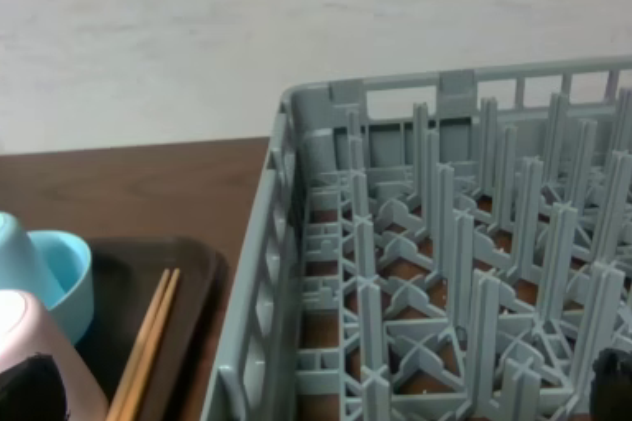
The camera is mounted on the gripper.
The gripper must shift which way to line up with the light-blue bowl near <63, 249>, left or right?
Left.

Project the fingertip-to-light-blue bowl vector onto the approach axis: how long is it?
Approximately 25 cm.

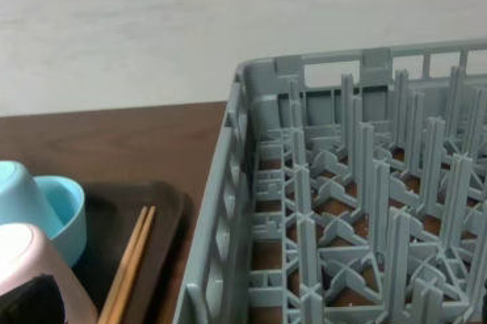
The gripper must shift which way to line up with the white cup near <9, 253>, left or right?
Left.

Project the fingertip-to-white cup near <9, 253> vector onto the approach axis: how long is it?
Approximately 12 cm.

